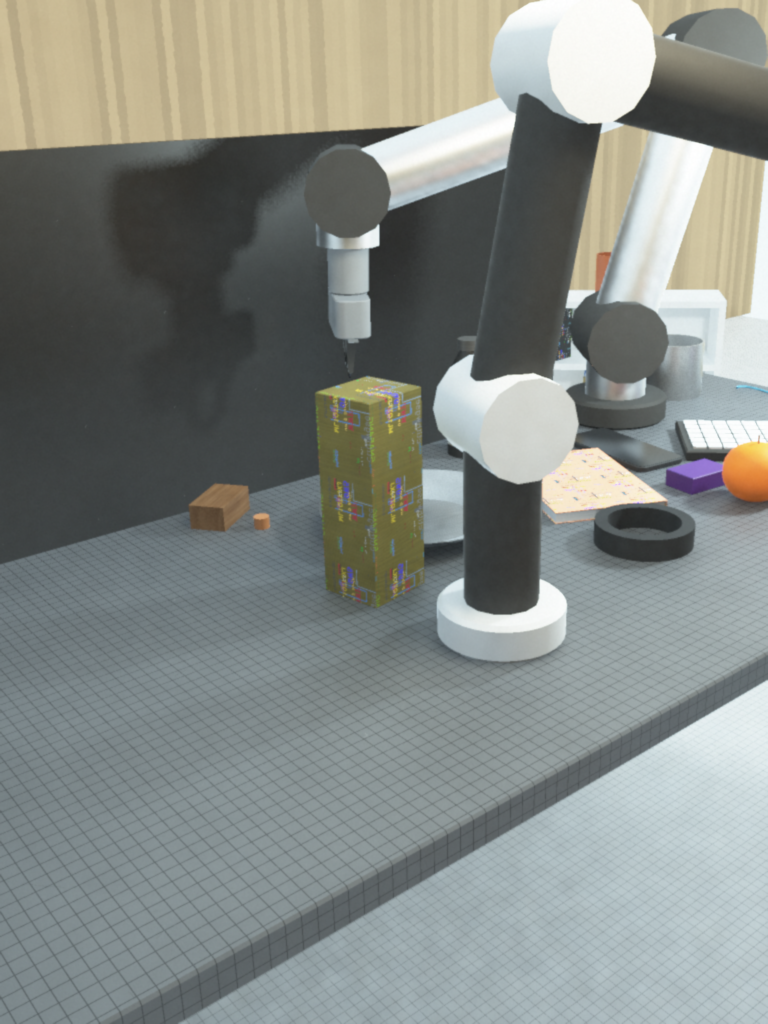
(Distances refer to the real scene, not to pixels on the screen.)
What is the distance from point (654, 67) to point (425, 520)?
0.54 metres

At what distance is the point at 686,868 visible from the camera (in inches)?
75.89

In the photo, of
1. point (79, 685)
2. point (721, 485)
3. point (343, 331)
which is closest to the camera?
point (79, 685)

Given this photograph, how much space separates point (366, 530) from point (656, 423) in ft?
2.19

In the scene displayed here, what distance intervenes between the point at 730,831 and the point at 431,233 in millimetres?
1236

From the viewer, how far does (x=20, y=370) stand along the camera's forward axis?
4.562 ft

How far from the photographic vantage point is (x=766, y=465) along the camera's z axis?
3.846 feet

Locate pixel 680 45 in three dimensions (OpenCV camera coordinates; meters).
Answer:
(0.220, -0.345, 0.791)

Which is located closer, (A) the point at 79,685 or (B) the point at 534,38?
(B) the point at 534,38

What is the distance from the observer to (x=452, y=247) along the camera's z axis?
1.79 m

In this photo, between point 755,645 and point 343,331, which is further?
point 343,331

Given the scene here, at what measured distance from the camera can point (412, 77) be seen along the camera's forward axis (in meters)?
4.51

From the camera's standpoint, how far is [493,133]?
1347mm

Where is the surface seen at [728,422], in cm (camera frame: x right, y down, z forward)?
(46.3, -12.0, 143.5)

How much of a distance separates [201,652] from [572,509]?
0.46 m

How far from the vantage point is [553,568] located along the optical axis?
1.06 metres

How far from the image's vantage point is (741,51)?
1.31 metres
